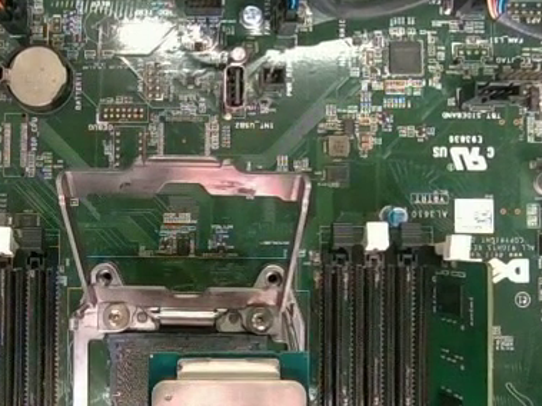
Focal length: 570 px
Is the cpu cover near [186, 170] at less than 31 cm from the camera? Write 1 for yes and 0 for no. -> 1
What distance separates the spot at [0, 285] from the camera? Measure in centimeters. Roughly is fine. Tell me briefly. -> 18 cm from the camera.
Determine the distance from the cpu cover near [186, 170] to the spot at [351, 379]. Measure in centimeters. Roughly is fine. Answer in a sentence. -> My estimate is 9 cm.
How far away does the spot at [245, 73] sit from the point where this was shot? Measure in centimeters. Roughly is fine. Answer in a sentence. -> It's 18 cm away.
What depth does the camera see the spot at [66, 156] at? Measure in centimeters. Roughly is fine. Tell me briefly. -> About 18 cm.
